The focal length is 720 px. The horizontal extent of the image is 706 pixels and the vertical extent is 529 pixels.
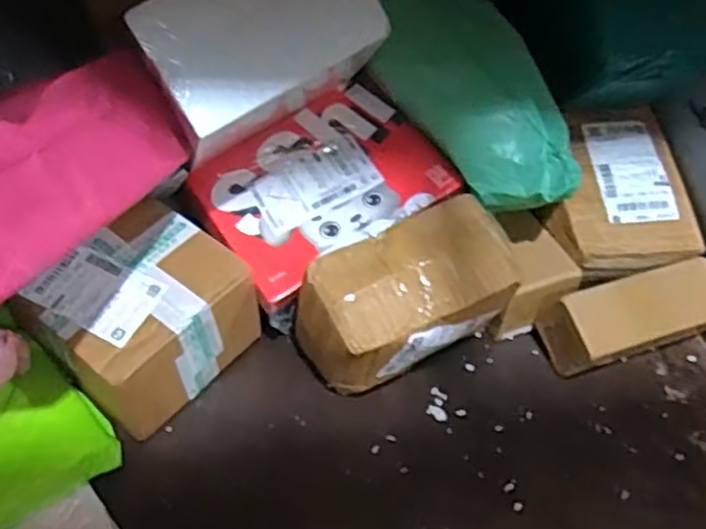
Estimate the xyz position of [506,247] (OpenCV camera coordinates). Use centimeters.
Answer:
(14.7, -1.7, 70.3)

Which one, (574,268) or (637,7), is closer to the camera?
(637,7)

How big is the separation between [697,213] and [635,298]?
13.9cm

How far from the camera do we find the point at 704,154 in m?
0.777

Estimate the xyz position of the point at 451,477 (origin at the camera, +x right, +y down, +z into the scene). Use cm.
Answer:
(9.2, 20.0, 68.3)

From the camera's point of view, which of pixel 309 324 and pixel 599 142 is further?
pixel 599 142

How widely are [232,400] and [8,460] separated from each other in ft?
0.710

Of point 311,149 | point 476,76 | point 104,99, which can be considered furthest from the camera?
point 311,149

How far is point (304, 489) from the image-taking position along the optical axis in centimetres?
67.0

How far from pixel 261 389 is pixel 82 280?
212mm

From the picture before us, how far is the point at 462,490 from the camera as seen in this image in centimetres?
67.5

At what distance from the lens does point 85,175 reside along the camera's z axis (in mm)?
531

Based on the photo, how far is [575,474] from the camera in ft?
2.271

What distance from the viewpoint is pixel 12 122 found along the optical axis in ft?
1.561

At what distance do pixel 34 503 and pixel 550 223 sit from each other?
23.25 inches

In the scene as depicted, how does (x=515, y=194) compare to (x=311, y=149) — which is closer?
(x=515, y=194)

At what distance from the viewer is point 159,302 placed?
2.144ft

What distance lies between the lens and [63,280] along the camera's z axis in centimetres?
66.7

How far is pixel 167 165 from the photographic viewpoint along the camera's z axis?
2.053 feet

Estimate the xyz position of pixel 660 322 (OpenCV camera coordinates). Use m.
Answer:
(0.305, 0.057, 0.736)

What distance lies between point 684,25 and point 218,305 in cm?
50.9

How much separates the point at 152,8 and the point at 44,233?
217mm

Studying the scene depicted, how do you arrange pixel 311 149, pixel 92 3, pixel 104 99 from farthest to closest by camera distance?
pixel 311 149, pixel 92 3, pixel 104 99
